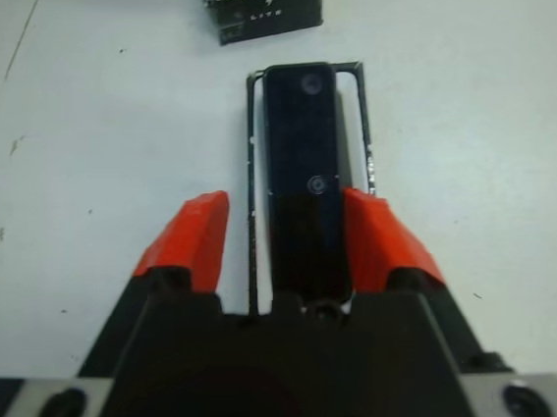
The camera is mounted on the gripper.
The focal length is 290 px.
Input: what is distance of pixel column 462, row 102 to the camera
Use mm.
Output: Pixel column 462, row 102 sits about 132 mm away.
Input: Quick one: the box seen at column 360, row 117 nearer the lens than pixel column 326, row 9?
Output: Yes.
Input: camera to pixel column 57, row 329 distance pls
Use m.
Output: 0.135 m.
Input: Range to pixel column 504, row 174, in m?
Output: 0.124 m or so.
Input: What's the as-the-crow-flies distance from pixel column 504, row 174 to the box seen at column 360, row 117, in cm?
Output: Looks like 6.8 cm.
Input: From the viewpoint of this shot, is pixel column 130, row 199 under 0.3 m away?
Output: Yes.
